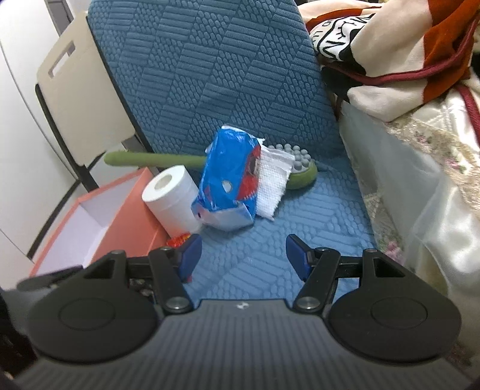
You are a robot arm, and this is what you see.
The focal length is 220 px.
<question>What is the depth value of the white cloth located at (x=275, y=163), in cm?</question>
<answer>34.2 cm</answer>
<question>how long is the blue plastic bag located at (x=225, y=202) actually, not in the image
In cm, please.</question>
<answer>15.2 cm</answer>
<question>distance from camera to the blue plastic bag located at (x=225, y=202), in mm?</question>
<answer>307 mm</answer>
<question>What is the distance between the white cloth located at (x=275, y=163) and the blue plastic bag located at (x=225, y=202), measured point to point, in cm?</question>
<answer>10.2 cm</answer>
